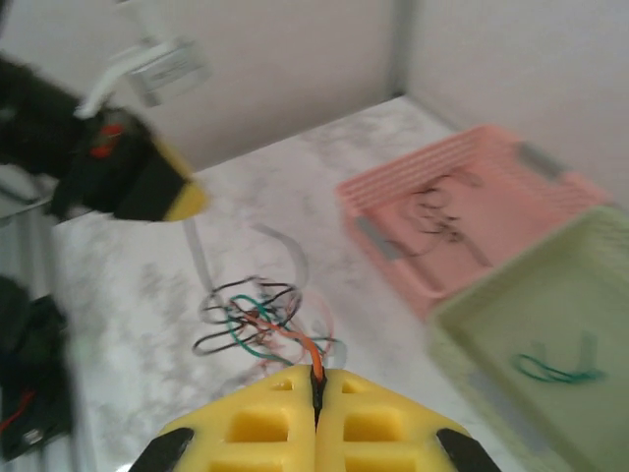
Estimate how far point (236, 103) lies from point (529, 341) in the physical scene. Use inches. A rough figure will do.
About 24 inches
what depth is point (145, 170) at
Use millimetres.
About 253 millimetres
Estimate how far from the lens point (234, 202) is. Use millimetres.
About 640 millimetres
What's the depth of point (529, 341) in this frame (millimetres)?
About 450 millimetres
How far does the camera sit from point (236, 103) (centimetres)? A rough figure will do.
About 72 centimetres
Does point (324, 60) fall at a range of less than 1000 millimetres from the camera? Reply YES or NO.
YES
